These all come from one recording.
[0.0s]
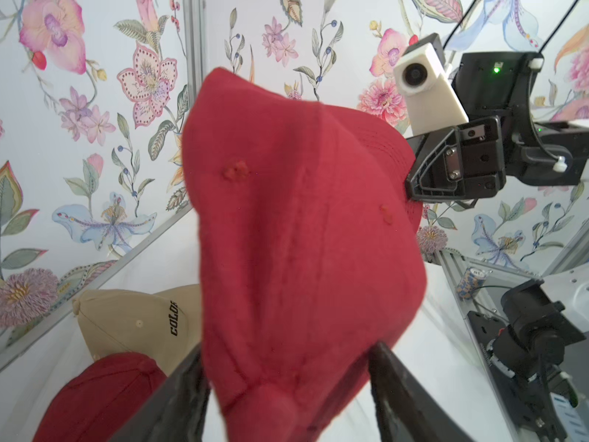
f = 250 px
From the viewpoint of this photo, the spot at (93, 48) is 407 millimeters away.
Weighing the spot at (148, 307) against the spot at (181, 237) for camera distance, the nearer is the spot at (148, 307).
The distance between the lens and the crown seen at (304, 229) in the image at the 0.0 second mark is 77 millimeters.
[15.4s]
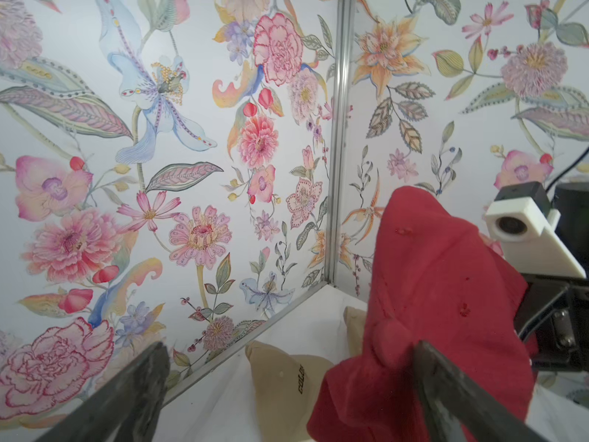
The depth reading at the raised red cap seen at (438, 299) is 122 millimeters.
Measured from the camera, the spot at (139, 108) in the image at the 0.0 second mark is 522 millimeters away.
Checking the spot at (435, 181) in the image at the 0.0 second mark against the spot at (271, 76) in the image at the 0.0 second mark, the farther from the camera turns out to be the spot at (271, 76) in the image at the 0.0 second mark.
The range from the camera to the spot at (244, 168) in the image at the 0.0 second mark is 91 millimeters.
